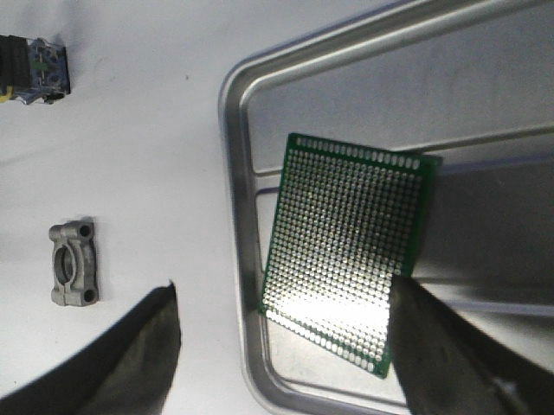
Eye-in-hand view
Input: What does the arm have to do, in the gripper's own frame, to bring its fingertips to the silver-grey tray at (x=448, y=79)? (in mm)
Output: right: 52 mm, up: 58 mm, forward: 43 mm
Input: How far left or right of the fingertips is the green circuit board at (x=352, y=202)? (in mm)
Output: right: 26 mm
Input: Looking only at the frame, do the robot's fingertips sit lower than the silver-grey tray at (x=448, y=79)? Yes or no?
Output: yes
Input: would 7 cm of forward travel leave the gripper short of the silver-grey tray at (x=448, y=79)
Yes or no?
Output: no
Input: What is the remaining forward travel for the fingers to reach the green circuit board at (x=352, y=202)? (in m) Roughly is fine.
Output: 0.05 m
